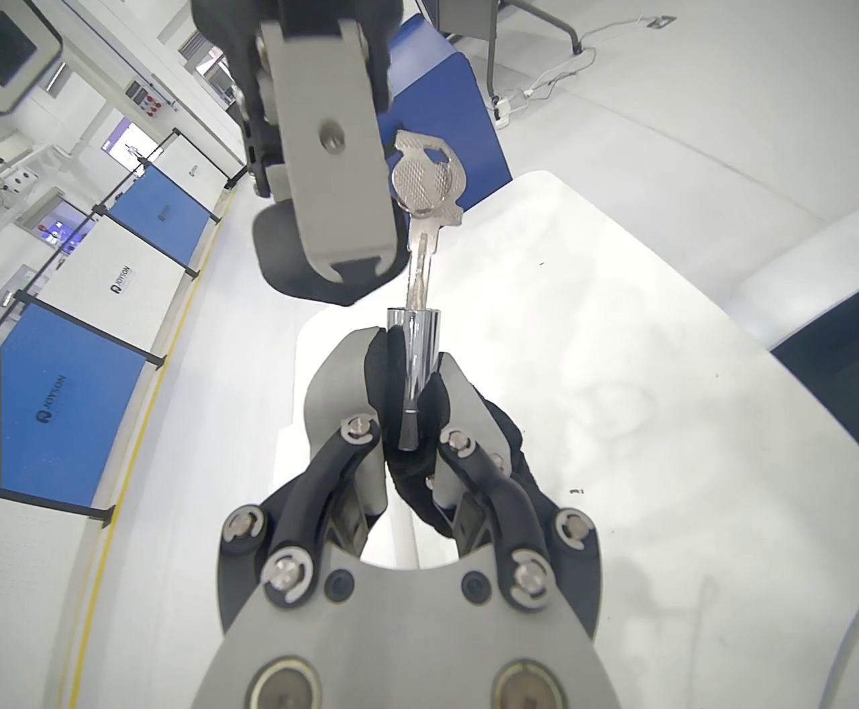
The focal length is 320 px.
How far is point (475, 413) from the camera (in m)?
0.099
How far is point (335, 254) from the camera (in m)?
0.090
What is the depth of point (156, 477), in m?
2.104
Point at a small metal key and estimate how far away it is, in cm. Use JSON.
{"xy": [427, 188], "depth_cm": 11.1}
